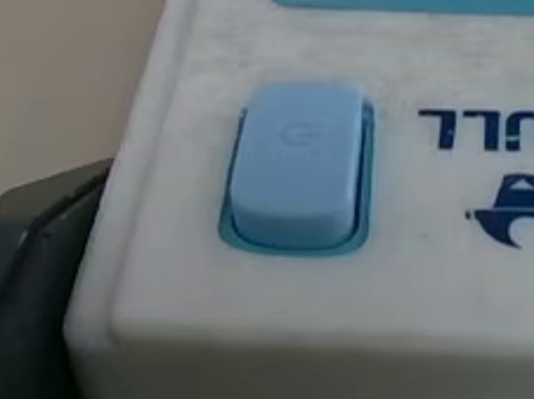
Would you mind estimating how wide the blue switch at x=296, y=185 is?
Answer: 1.1 cm.
